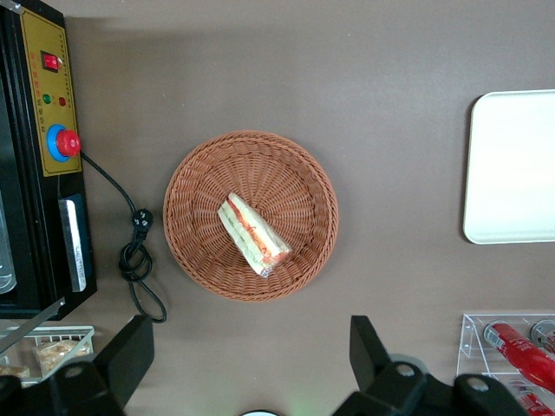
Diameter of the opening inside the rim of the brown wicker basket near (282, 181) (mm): 273
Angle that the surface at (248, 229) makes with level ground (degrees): 41
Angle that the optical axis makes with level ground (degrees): 79
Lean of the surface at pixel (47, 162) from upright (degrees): 3
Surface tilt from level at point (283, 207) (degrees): 2
